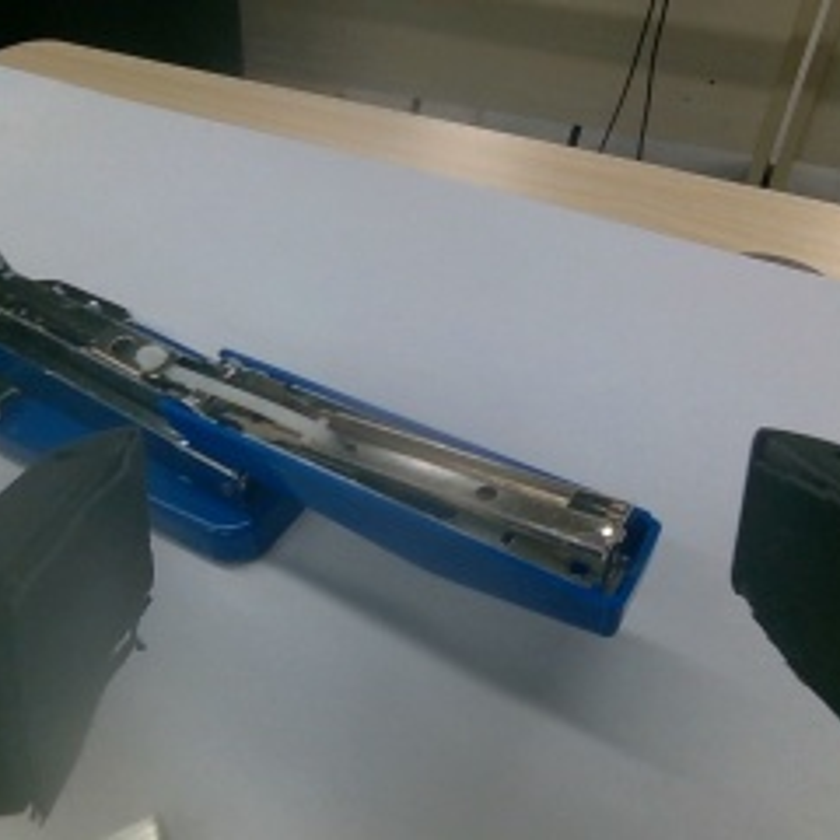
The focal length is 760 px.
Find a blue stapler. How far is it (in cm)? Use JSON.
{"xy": [47, 369], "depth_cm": 20.7}
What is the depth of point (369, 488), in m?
0.16
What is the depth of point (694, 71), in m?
1.23
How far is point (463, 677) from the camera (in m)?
0.16
